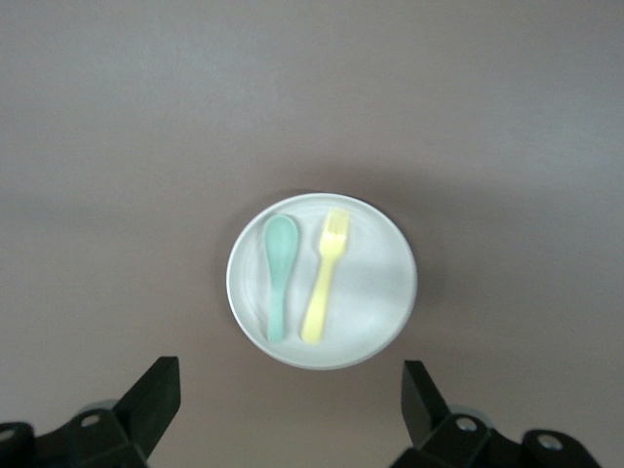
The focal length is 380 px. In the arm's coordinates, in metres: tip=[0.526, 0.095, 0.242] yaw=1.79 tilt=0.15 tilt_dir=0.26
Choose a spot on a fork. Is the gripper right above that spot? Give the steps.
Fork: pixel (332, 244)
Going straight down, the gripper lands at: (303, 240)
Error right in the image ≈ 0.031 m
Error up in the image ≈ -0.003 m
Image right, in the arm's axes = (cos(yaw), sin(yaw)) = (cos(1.79), sin(1.79)) = (-0.217, 0.976)
Image up, in the arm's axes = (-sin(yaw), cos(yaw)) = (-0.976, -0.217)
Move = error right × image right + error up × image up = 0.031 × (-0.217, 0.976) + (-0.003) × (-0.976, -0.217) = (-0.004, 0.031) m
New position = tip + move = (0.526, 0.095) + (-0.004, 0.031) = (0.522, 0.126) m
Distance to move = √((-0.004)² + 0.031²) = 0.031 m
Lined up (within 0.02 m)? 0.031 ≥ 0.02, so no
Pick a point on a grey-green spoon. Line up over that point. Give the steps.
Grey-green spoon: pixel (280, 229)
Going straight down, the gripper lands at: (303, 240)
Error right in the image ≈ -0.023 m
Error up in the image ≈ 0.014 m
Image right, in the arm's axes = (cos(yaw), sin(yaw)) = (cos(1.79), sin(1.79)) = (-0.217, 0.976)
Image up, in the arm's axes = (-sin(yaw), cos(yaw)) = (-0.976, -0.217)
Move = error right × image right + error up × image up = -0.023 × (-0.217, 0.976) + 0.014 × (-0.976, -0.217) = (-0.009, -0.025) m
New position = tip + move = (0.526, 0.095) + (-0.009, -0.025) = (0.517, 0.070) m
Distance to move = √((-0.009)² + (-0.025)²) = 0.027 m
Lined up to begin with (within 0.02 m)? 0.027 ≥ 0.02, so no
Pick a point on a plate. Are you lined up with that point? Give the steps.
Plate: pixel (373, 283)
Going straight down, the gripper lands at: (303, 240)
Error right in the image ≈ 0.077 m
Error up in the image ≈ -0.051 m
Image right, in the arm's axes = (cos(yaw), sin(yaw)) = (cos(1.79), sin(1.79)) = (-0.217, 0.976)
Image up, in the arm's axes = (-sin(yaw), cos(yaw)) = (-0.976, -0.217)
Move = error right × image right + error up × image up = 0.077 × (-0.217, 0.976) + (-0.051) × (-0.976, -0.217) = (0.033, 0.086) m
New position = tip + move = (0.526, 0.095) + (0.033, 0.086) = (0.559, 0.181) m
Distance to move = √(0.033² + 0.086²) = 0.092 m
Lined up (within 0.02 m)? 0.092 ≥ 0.02, so no
